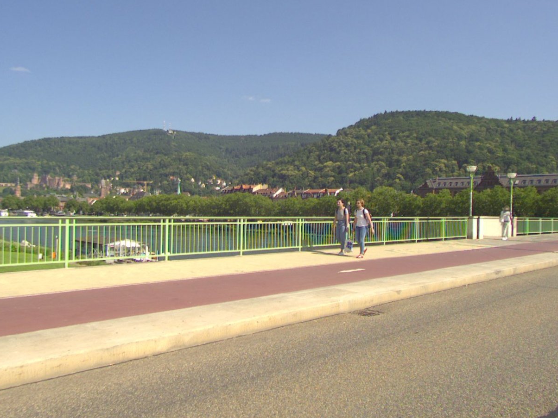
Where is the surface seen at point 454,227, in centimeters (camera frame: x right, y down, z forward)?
(804, 83, 2222)

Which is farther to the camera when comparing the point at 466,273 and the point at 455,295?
the point at 466,273

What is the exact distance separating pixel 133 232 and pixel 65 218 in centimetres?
156

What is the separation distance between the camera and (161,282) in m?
7.92

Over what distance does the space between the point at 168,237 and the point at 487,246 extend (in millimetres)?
13239

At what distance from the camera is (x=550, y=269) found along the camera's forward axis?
1364cm

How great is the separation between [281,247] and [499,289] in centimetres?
599

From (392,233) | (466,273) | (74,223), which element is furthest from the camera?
(392,233)

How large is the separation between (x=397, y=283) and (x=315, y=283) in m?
1.64

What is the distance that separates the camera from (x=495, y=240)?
2159 cm

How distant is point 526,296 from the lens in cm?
901

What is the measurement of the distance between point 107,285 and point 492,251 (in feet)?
44.3

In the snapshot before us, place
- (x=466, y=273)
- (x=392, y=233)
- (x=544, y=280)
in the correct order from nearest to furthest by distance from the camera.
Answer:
(x=466, y=273), (x=544, y=280), (x=392, y=233)

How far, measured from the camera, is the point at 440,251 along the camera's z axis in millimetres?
15688

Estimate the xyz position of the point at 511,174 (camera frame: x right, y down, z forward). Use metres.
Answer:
(13.06, -1.89, 27.50)

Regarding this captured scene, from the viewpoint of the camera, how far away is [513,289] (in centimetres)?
985

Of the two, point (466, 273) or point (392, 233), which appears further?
point (392, 233)

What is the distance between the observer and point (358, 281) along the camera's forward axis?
8.90 m

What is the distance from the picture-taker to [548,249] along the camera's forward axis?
710 inches

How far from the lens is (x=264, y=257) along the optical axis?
40.4ft

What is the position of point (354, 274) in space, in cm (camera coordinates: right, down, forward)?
(154, 131, 979)

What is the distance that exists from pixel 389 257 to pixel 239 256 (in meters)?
4.25

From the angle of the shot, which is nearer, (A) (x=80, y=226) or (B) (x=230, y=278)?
(B) (x=230, y=278)
